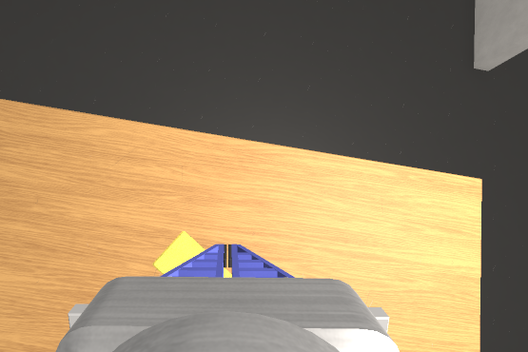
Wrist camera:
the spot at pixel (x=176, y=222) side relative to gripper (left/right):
Left.
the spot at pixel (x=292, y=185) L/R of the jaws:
Right.
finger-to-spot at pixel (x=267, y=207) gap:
31.8 cm.
